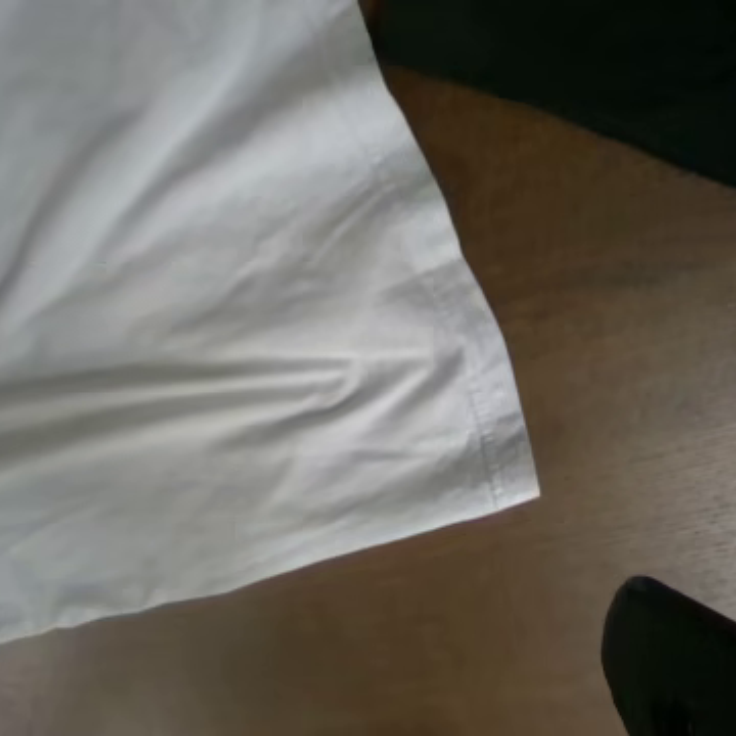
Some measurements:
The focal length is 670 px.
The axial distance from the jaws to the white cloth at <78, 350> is 8.8 inches.
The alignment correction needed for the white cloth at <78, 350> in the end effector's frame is 4.2 inches left and 2.2 inches down.
